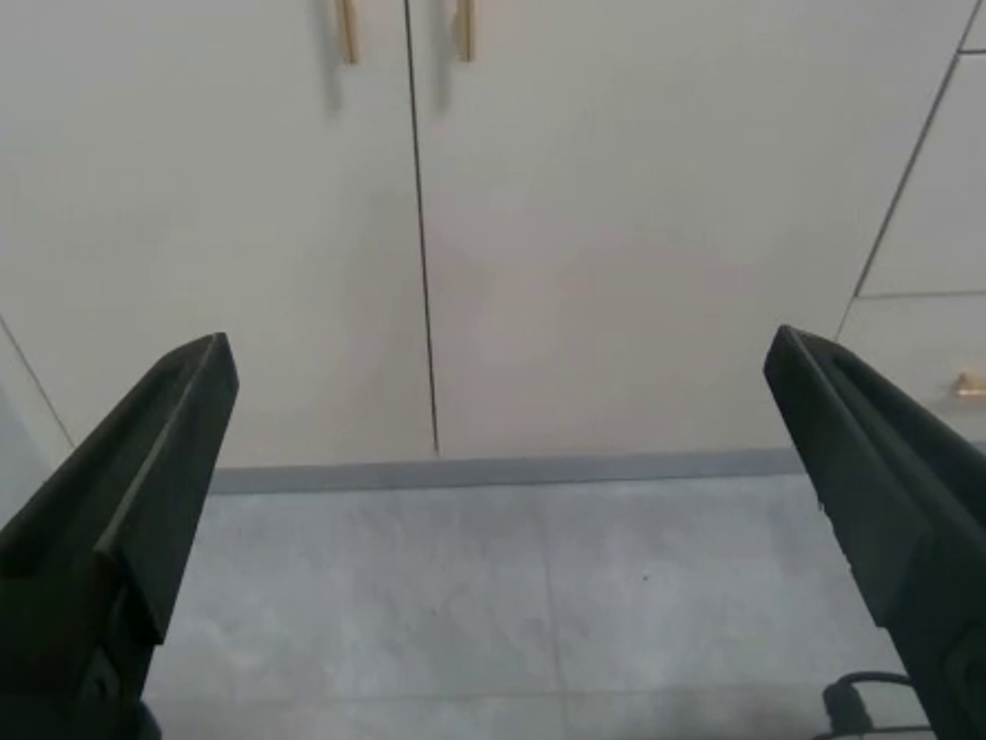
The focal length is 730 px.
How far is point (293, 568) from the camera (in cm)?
78.3
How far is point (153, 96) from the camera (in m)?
0.503
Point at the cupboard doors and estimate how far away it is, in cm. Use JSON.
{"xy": [632, 178], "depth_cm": 56.3}
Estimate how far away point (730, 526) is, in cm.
81.4
